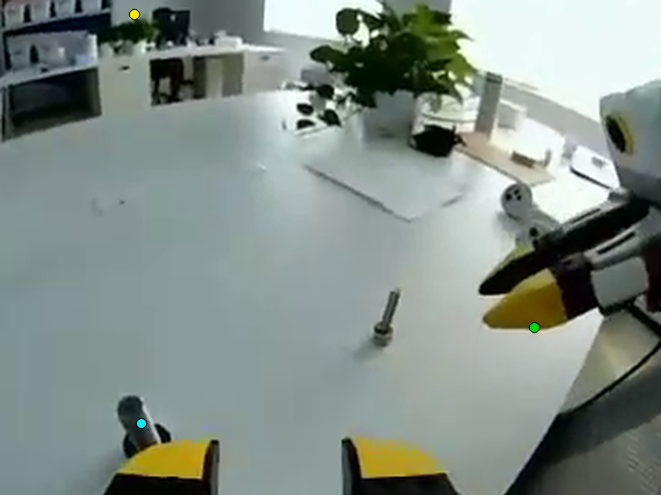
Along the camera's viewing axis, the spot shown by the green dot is 0.197 m out.
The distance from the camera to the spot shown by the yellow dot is 4.160 m.
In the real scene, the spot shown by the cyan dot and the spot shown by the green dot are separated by 0.236 m, point to point.
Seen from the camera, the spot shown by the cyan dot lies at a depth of 0.195 m.
